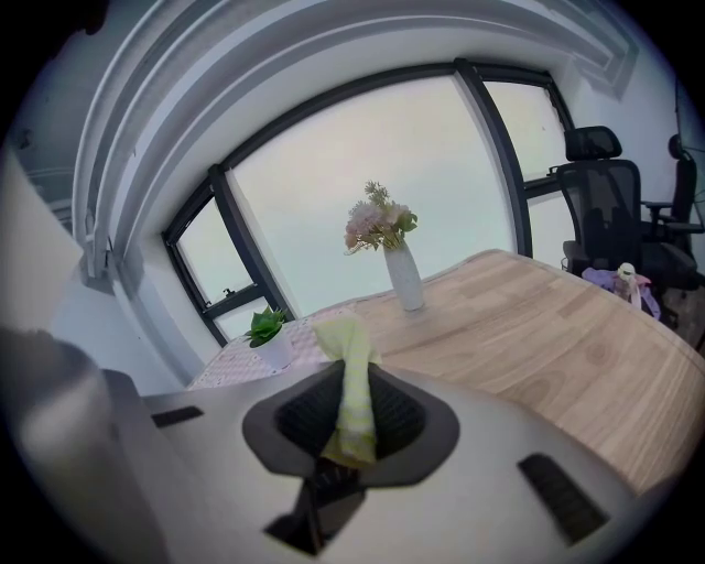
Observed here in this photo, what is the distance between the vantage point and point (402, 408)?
6.6 cm

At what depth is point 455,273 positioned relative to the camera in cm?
51.6

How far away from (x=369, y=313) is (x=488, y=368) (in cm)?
35.7

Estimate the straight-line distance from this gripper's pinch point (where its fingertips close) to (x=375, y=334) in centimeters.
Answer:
31.7

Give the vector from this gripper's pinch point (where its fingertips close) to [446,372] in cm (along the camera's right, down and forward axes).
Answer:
(15.6, 9.8, 12.8)

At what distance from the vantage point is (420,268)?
0.974 m

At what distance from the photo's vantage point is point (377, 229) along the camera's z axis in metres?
0.341

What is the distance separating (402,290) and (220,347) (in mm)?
1781

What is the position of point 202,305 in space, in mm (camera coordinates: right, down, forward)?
(-1440, 227, 1212)

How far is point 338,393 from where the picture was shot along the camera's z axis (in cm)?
9.5

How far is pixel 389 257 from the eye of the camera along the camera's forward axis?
0.401 metres

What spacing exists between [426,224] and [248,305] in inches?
53.76

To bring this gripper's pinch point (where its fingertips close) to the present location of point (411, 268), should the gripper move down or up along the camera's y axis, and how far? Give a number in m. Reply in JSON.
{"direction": "up", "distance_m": 0.085}

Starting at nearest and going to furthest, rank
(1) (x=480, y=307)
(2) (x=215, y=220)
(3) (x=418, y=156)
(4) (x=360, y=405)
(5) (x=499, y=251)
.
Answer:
(4) (x=360, y=405) → (1) (x=480, y=307) → (5) (x=499, y=251) → (3) (x=418, y=156) → (2) (x=215, y=220)

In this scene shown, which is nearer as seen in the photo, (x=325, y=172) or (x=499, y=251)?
(x=499, y=251)

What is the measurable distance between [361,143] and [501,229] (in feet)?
3.262

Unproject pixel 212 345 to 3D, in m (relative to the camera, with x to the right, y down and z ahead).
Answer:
(-1.350, 0.598, 1.206)

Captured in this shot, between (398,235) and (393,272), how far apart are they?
96mm

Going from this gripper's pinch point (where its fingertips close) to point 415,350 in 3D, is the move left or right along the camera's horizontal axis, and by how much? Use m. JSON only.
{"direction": "right", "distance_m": 0.125}

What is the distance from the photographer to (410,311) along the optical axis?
0.438 meters

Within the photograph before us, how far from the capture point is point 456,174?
0.762 meters

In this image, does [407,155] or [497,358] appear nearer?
[497,358]

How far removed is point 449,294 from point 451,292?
0.013 m

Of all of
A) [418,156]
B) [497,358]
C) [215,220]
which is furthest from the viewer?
[215,220]

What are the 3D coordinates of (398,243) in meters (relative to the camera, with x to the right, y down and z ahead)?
(0.098, -0.088, 0.380)

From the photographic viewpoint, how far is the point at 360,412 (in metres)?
0.089
